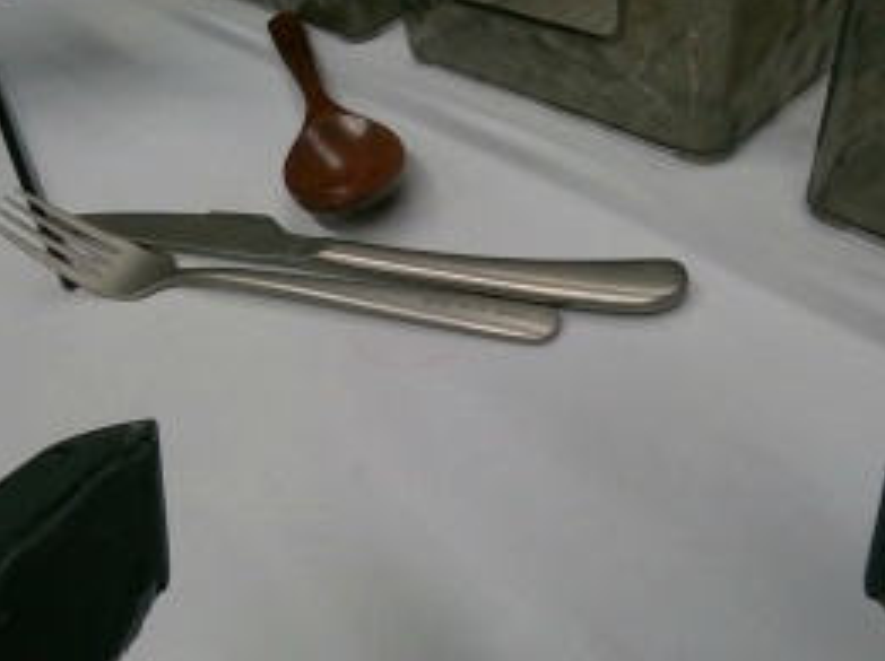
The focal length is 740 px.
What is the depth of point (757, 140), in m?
0.230
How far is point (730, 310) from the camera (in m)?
0.190
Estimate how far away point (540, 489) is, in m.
0.169
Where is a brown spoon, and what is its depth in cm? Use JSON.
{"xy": [347, 150], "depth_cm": 23.8}
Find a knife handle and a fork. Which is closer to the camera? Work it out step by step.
Knife handle: pixel (618, 286), depth ≈ 19.7 cm
Fork: pixel (123, 272), depth ≈ 24.6 cm
Comparison: 19.7 < 24.6
Closer to the camera: knife handle
